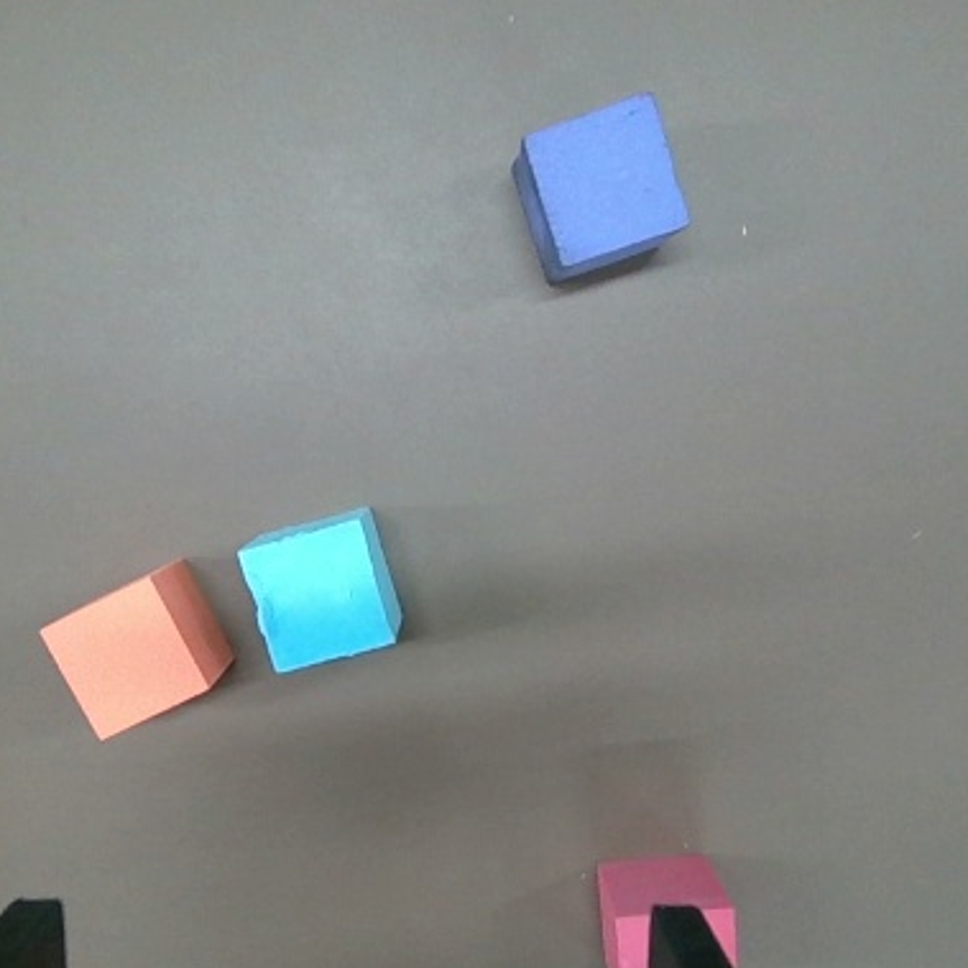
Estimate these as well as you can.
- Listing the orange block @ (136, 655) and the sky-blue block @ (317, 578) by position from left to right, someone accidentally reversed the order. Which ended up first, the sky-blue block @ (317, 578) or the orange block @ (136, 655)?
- The sky-blue block
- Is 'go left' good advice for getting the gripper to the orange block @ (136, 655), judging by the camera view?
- Yes
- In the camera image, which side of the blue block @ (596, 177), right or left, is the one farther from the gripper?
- Right
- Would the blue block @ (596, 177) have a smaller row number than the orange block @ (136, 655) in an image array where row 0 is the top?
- Yes
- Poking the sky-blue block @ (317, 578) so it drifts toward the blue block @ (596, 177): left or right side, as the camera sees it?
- Left
